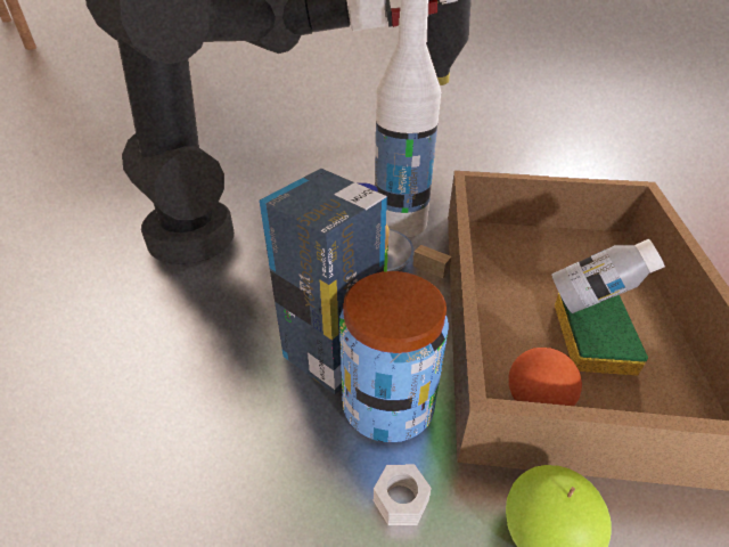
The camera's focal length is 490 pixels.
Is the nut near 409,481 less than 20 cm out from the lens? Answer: no
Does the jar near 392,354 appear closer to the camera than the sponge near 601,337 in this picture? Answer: yes
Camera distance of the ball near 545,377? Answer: 41.0 cm
